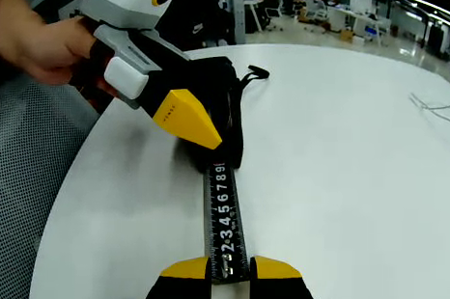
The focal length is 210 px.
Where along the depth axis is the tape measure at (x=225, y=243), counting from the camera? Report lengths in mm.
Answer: 118 mm, roughly.
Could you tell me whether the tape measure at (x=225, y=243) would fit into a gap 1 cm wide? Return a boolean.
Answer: false
